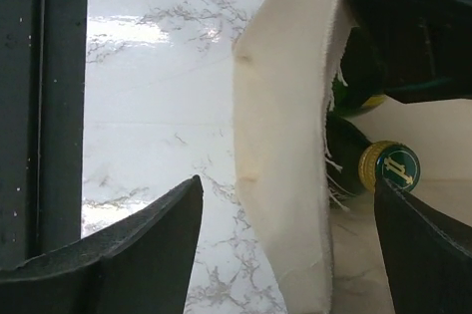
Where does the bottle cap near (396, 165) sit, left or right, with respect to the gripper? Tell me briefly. Horizontally, the bottle cap near (396, 165) is offset from the gripper to the right.
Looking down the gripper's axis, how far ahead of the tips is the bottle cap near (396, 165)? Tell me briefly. To be level with the bottle cap near (396, 165), the gripper must still advance 2.9 cm.
